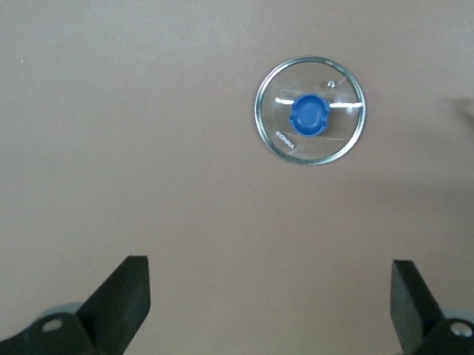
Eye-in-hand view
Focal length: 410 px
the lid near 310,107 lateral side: Right.
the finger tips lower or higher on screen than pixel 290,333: Higher.
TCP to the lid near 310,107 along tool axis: 0.434 m.
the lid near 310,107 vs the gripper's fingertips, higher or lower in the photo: Higher.
